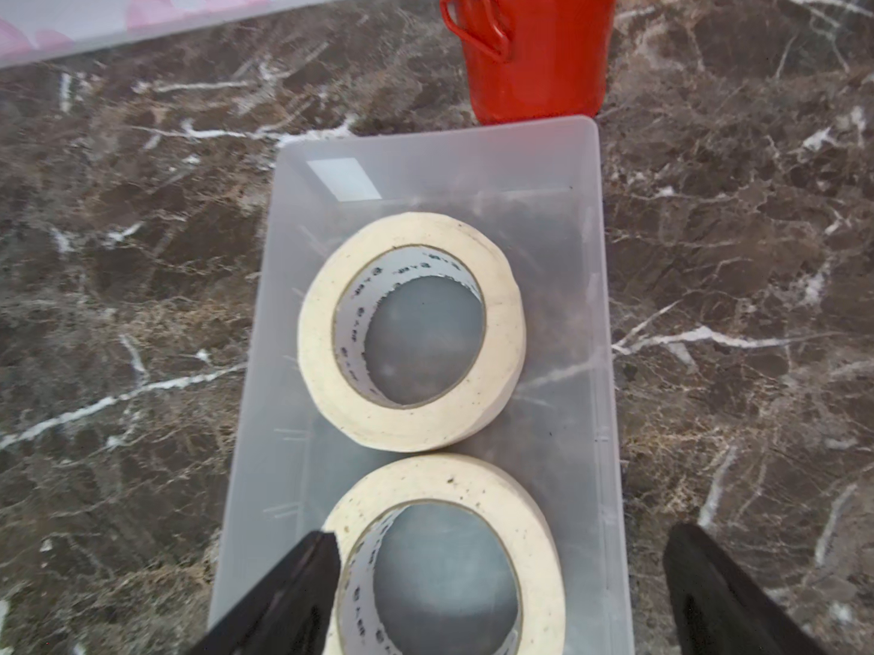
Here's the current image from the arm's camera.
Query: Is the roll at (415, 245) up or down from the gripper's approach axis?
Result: up
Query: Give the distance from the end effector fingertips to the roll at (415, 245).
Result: 16cm
